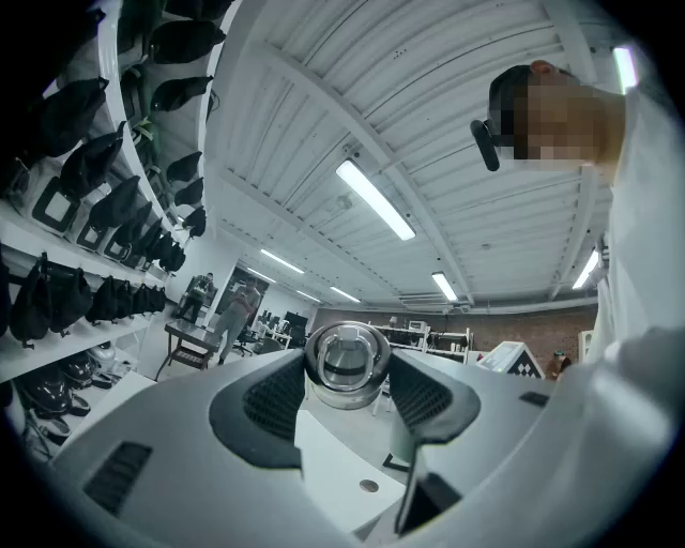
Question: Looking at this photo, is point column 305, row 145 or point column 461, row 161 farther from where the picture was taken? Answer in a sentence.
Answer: Point column 305, row 145 is further away.

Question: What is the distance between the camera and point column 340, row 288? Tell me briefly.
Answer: 15.9 feet, roughly.

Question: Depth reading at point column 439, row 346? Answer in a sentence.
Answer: It's 11.2 feet away.

